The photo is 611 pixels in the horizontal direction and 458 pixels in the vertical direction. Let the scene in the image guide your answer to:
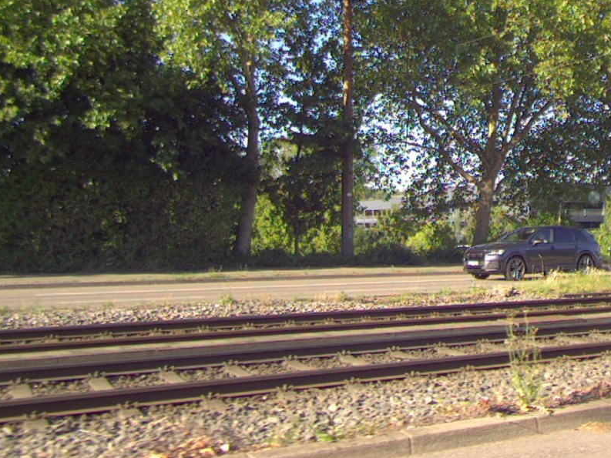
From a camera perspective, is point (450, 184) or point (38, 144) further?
point (450, 184)

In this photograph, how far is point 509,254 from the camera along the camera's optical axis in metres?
23.3

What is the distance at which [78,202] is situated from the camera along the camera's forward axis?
26864 millimetres

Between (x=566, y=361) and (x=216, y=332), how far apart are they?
175 inches

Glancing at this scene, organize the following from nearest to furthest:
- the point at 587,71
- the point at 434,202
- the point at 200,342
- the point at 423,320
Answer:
the point at 200,342
the point at 423,320
the point at 587,71
the point at 434,202

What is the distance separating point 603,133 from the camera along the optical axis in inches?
1604

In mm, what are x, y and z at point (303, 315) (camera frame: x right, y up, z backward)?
(11, -1300, -11998)

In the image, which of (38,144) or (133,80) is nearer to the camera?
(38,144)

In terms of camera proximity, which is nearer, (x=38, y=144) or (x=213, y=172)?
(x=38, y=144)

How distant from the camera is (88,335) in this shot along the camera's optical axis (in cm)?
923

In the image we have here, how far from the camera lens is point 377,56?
36755mm

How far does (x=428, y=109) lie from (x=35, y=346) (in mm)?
30947

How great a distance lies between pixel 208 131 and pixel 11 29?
671cm

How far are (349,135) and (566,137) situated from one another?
1071cm

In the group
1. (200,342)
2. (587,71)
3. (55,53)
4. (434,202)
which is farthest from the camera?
(434,202)

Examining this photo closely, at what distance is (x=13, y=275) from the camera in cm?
2242

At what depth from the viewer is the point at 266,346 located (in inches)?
333

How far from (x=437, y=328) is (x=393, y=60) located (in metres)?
22.8

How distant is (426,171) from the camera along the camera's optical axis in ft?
134

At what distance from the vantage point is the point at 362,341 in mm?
8941

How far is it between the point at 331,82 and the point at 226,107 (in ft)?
20.4

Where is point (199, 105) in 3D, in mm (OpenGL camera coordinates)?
(-3662, 4237, -27740)

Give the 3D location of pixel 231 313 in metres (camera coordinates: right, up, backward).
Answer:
(-1.06, -1.21, -11.54)
